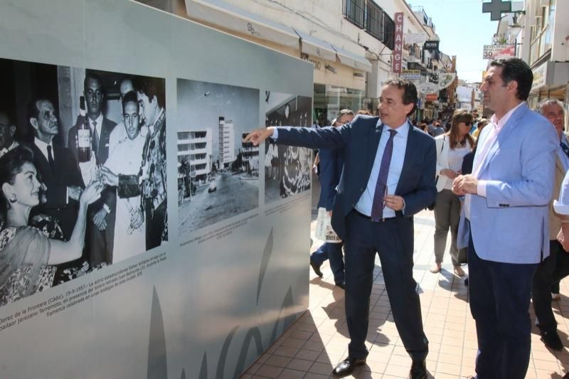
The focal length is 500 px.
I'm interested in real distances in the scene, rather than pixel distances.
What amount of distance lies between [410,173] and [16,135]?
2346 millimetres

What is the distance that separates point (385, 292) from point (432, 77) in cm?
3139

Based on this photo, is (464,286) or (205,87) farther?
(464,286)

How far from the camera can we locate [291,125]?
4.00m

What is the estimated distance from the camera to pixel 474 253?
122 inches

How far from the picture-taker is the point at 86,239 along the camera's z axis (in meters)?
2.04

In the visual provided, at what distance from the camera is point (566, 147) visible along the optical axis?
12.7ft

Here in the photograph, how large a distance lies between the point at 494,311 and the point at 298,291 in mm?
1766

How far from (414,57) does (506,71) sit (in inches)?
1386

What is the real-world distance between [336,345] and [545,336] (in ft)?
5.55

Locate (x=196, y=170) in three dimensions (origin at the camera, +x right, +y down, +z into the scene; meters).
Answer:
(-0.48, -0.11, 2.75)

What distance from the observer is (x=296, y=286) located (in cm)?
437

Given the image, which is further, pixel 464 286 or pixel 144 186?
pixel 464 286

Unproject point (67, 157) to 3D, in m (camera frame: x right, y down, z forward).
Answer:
(-0.84, -0.12, 1.92)

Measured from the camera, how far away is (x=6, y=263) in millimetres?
1734

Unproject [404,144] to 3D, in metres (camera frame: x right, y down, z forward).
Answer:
(0.80, -0.30, 3.31)

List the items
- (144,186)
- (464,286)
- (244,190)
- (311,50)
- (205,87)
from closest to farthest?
1. (144,186)
2. (205,87)
3. (244,190)
4. (464,286)
5. (311,50)

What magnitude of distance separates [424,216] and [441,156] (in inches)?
160

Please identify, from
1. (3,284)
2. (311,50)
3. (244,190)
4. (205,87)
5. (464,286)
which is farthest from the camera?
(311,50)

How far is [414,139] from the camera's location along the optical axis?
3.30 meters

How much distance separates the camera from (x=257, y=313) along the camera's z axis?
3627 mm

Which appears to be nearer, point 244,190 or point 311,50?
point 244,190

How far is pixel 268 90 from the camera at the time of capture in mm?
3531
